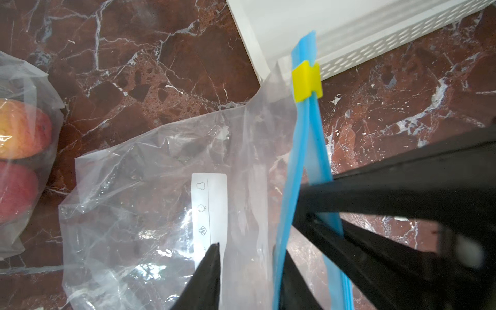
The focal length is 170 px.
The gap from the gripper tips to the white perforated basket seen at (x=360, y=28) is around 29.5 centimeters.
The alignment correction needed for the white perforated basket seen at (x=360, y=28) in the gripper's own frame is 15.4 centimeters to the right and 12.4 centimeters up.
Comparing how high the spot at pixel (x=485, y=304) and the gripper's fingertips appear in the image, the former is lower.
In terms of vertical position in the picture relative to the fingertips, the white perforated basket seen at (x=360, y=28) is further up.
